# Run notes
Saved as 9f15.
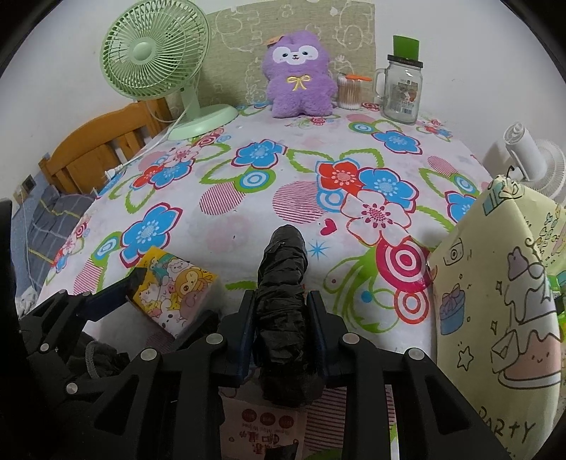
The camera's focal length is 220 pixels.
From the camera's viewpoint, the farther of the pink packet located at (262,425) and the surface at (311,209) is the surface at (311,209).
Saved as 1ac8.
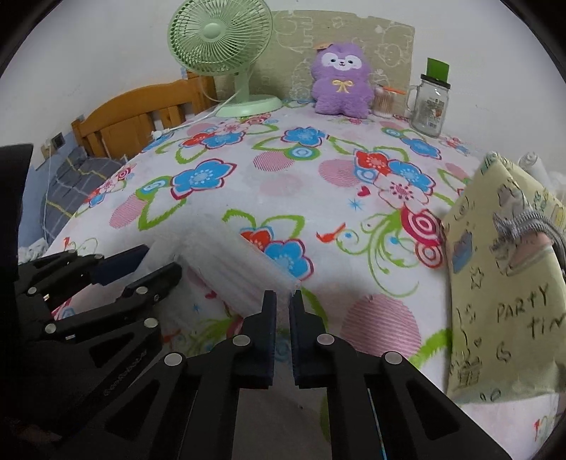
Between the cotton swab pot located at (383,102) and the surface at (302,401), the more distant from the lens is the cotton swab pot located at (383,102).
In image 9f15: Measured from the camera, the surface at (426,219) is 7.2 inches away.
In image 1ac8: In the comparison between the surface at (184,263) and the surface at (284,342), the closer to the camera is the surface at (284,342).
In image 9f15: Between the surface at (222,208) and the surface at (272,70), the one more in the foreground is the surface at (222,208).
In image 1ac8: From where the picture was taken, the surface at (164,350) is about 4.7 inches away.
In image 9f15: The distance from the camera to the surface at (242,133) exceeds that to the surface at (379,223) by 6.4 inches.
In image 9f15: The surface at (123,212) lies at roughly 9.8 inches from the camera.
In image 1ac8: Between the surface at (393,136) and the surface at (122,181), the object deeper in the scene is the surface at (393,136).
